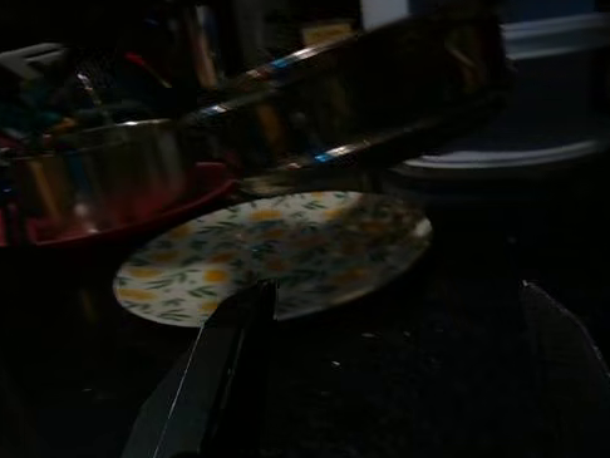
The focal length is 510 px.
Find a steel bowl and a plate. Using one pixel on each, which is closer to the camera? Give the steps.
Steel bowl: pixel (378, 97), depth ≈ 19.8 cm
Plate: pixel (330, 246), depth ≈ 31.3 cm
Depths: 19.8 < 31.3
Closer: steel bowl
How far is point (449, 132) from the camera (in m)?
0.210
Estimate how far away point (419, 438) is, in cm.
16.1
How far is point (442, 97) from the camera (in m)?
0.201
